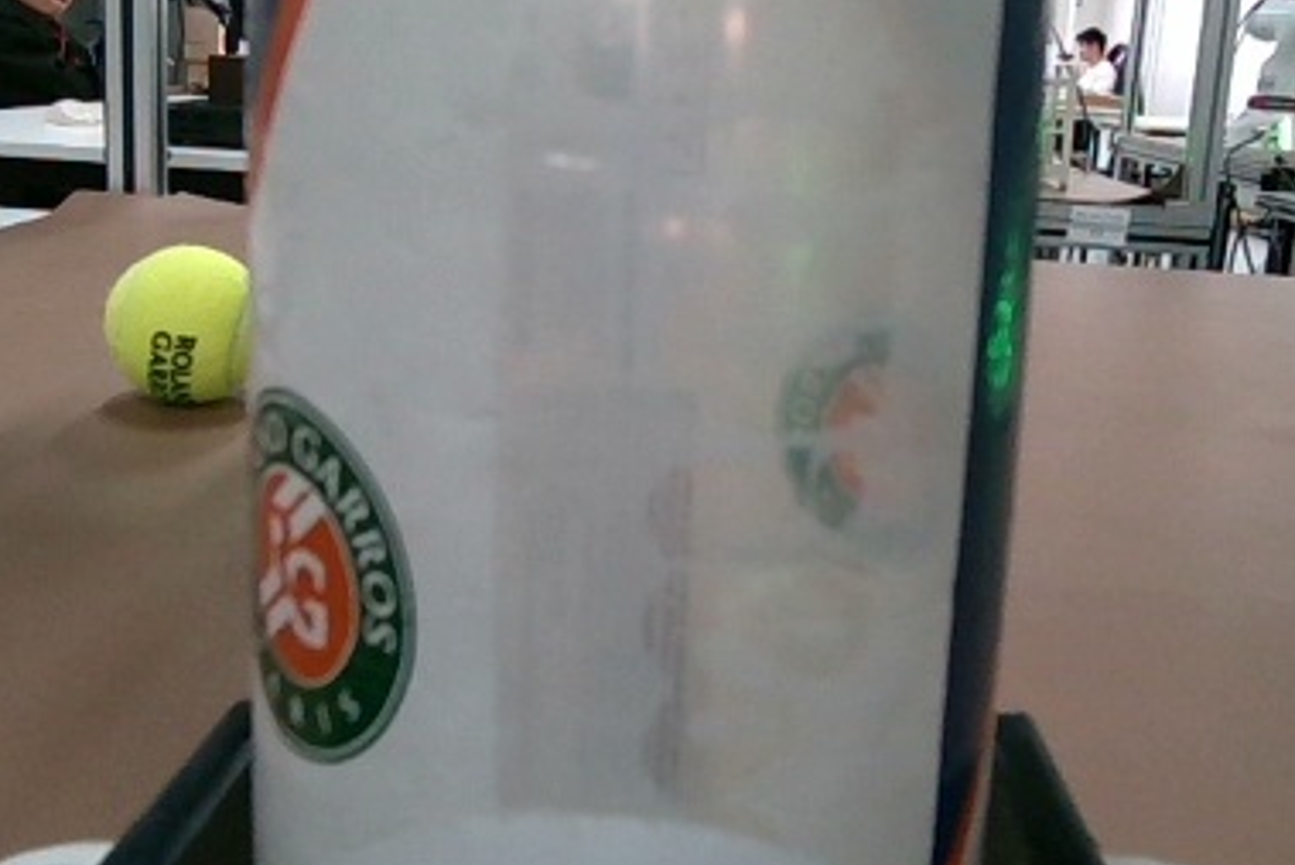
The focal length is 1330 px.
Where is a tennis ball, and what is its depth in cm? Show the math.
Pixel: (175, 305)
Opposite edges: (175, 247), (175, 405)
Size in the image = 405 − 247 = 158 px
Physical size ≈ 6.7 cm
Depth = focal length × physical size / size in the image = 1330 × 6.7 / 158 = 56.4 cm
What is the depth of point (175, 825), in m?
0.124
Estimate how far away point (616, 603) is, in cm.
9.9
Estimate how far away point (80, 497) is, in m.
0.454
